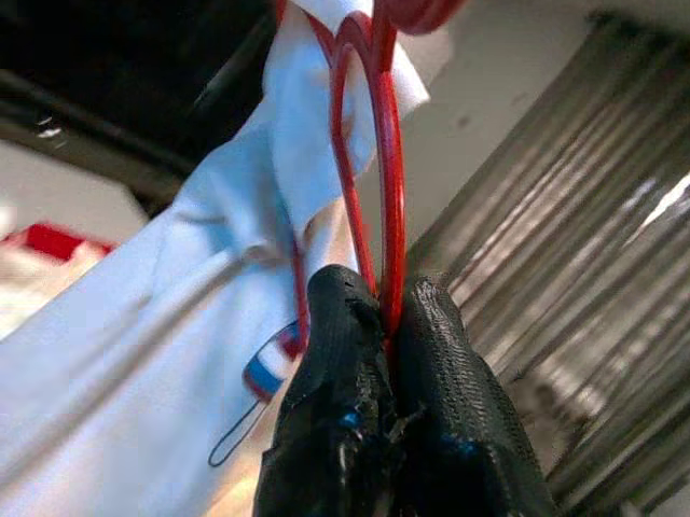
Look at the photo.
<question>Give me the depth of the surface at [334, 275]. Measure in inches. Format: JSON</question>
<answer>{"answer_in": 3.4}</answer>
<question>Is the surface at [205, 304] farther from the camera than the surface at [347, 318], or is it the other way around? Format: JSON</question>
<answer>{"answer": "surface at [205, 304]"}</answer>
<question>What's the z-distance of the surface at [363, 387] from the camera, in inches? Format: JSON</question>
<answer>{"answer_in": 2.4}</answer>
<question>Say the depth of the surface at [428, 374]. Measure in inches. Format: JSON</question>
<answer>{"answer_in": 2.6}</answer>
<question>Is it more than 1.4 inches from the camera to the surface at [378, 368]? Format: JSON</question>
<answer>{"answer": true}</answer>
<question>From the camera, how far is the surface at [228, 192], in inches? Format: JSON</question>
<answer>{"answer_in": 7.9}</answer>
